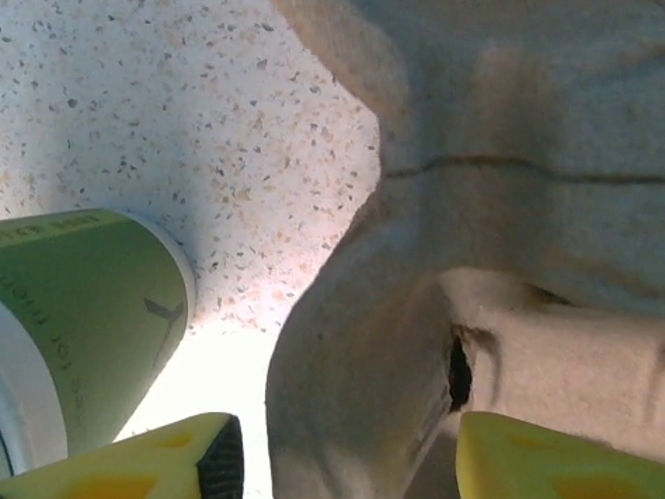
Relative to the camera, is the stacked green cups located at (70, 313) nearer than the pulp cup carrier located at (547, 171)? no
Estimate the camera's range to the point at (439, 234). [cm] about 7.1 centimetres
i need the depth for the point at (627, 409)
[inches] about 4.5 inches
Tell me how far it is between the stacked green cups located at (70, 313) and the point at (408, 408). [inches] about 3.2 inches
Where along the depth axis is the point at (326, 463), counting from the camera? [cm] about 8.3 centimetres
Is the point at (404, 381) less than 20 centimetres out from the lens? yes
